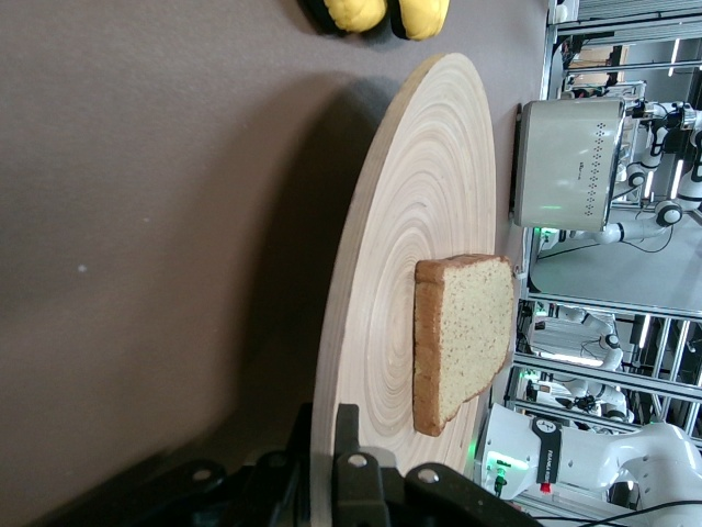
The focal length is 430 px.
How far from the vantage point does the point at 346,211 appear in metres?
0.20

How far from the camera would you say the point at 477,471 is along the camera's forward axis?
865 mm

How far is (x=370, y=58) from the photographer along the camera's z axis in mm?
209

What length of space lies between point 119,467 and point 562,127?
0.82 m

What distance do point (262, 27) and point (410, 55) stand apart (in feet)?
0.48

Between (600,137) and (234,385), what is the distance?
78.6 cm

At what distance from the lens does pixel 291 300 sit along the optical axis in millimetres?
168

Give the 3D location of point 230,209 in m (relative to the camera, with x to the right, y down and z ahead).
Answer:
(-0.039, -0.019, 0.133)

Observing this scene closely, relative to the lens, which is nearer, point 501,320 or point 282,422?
point 282,422

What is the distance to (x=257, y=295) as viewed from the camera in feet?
0.49

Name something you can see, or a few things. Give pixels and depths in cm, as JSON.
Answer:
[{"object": "plate", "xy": [417, 219], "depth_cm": 23.7}, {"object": "bread", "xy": [466, 334], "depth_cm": 28.4}]

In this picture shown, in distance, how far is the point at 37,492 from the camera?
0.294 feet

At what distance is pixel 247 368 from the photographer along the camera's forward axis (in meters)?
0.15

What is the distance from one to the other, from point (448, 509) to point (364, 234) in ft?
0.25

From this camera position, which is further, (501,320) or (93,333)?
(501,320)

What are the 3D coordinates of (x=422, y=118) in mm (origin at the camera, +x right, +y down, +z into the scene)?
(32, -69, 196)

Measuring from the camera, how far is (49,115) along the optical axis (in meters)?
0.08

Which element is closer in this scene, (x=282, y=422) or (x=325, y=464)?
(x=325, y=464)
